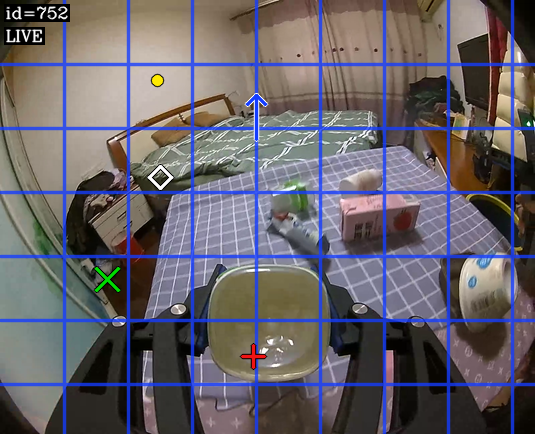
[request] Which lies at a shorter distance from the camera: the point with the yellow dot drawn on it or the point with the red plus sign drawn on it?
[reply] The point with the red plus sign drawn on it is the nearer one.
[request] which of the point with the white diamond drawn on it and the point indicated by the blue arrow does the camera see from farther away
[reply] The point indicated by the blue arrow.
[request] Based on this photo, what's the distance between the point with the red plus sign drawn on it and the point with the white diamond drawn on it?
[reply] I get 163 cm.
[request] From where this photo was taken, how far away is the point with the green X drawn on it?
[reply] 134 cm.
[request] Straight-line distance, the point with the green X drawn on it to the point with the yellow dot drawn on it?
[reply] Roughly 225 cm in a straight line.
